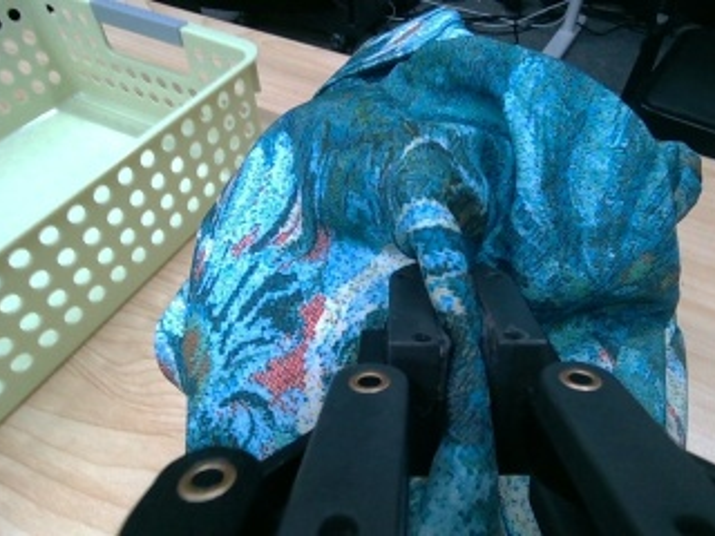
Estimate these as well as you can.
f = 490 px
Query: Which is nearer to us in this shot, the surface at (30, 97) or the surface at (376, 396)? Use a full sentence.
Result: Of the surface at (30, 97) and the surface at (376, 396), nearest the camera position is the surface at (376, 396).
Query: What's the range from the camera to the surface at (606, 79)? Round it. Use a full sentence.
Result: Along the camera's viewing axis, the surface at (606, 79) is 157cm out.
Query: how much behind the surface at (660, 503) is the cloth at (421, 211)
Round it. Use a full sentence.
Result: Relative to the surface at (660, 503), the cloth at (421, 211) is further back by 5cm.
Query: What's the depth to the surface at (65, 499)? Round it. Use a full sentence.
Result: Seen from the camera, the surface at (65, 499) lies at a depth of 23cm.
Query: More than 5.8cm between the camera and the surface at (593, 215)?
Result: Yes.
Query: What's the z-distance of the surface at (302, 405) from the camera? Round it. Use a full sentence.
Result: Relative to the camera, the surface at (302, 405) sits at a depth of 9cm.
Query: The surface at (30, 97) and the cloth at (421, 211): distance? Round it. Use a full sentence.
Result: The vector from the surface at (30, 97) to the cloth at (421, 211) has a length of 41cm.
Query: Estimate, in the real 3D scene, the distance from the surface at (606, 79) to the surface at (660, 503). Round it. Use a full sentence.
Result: The direct distance between the surface at (606, 79) and the surface at (660, 503) works out to 186cm.
